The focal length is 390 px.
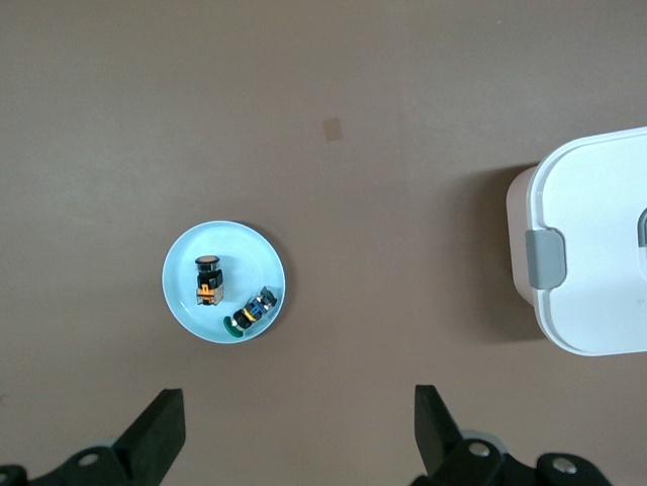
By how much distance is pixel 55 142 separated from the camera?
59.4 centimetres

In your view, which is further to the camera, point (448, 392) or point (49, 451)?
point (49, 451)

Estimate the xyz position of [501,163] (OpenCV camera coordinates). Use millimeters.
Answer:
(249, -119, 555)

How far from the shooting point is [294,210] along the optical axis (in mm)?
582

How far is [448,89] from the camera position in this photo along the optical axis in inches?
21.57

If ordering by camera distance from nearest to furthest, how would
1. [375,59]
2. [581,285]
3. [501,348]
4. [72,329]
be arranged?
[581,285], [375,59], [501,348], [72,329]

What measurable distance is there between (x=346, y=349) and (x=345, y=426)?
0.127 meters

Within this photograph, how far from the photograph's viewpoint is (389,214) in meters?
0.573

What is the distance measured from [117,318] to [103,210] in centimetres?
17.2

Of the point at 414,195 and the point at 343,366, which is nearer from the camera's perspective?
the point at 414,195

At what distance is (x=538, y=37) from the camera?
0.532 m

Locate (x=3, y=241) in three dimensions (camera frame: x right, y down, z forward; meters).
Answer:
(-0.515, -0.009, 0.618)

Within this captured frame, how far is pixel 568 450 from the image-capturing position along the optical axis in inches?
23.44

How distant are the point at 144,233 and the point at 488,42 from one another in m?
0.573

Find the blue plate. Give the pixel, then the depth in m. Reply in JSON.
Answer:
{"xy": [187, 304], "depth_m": 0.603}

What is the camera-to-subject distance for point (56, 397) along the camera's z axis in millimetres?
644

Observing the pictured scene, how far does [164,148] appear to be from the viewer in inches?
22.99

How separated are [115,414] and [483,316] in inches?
24.00
